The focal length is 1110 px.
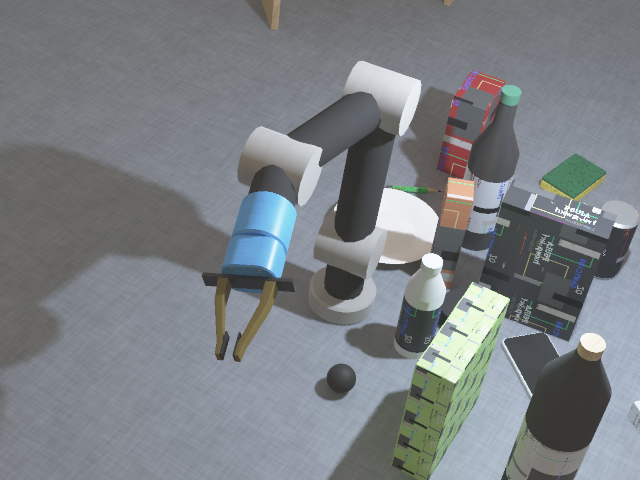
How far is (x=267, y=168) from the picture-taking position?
4.538 feet

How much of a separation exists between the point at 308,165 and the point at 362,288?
0.367m

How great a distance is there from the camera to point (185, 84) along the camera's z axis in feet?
6.884

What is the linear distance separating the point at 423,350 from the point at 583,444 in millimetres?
341

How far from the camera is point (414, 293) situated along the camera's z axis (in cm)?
157.6

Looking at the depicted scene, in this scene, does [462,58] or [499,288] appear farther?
[462,58]

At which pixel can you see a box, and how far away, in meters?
(448,381), 1.356 meters

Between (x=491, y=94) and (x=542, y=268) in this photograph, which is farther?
(x=491, y=94)

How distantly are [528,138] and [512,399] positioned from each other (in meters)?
0.637

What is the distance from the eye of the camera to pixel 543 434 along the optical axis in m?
1.365

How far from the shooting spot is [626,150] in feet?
6.850

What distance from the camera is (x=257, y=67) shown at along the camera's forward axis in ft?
7.093

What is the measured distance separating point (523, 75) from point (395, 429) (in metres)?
0.952

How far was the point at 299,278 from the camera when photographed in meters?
1.758

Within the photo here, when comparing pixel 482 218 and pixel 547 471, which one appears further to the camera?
pixel 482 218

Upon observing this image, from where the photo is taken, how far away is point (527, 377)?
1645 millimetres

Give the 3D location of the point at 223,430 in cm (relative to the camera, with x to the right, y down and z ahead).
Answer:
(-13.4, 26.4, 153.1)

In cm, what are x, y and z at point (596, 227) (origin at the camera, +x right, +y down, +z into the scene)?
(39.5, -1.8, 157.9)
